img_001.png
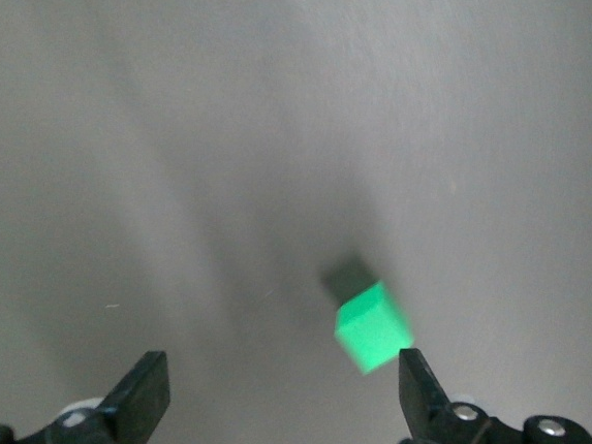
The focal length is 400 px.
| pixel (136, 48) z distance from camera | 26 centimeters |
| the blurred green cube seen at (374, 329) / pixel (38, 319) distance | 26 centimeters |
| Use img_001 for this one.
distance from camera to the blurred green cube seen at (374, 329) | 26 centimeters |
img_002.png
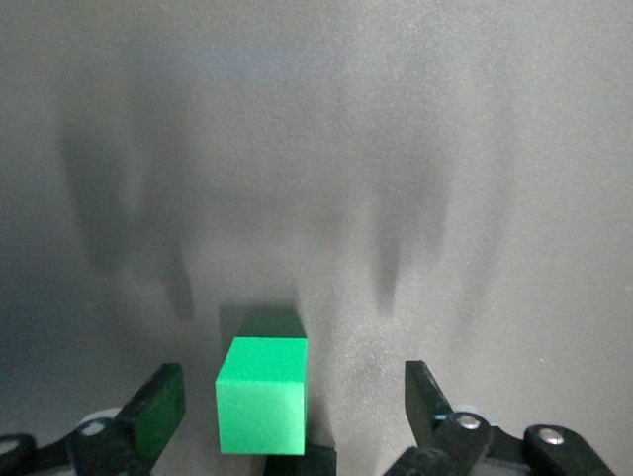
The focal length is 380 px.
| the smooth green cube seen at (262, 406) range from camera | 15 centimeters |
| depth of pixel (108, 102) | 15 centimeters |
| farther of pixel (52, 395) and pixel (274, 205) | pixel (52, 395) |
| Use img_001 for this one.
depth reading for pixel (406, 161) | 25 centimeters |
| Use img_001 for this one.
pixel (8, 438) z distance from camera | 10 centimeters |
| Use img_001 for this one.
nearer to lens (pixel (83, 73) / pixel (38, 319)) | pixel (83, 73) |
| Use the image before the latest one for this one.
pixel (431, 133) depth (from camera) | 25 centimeters |
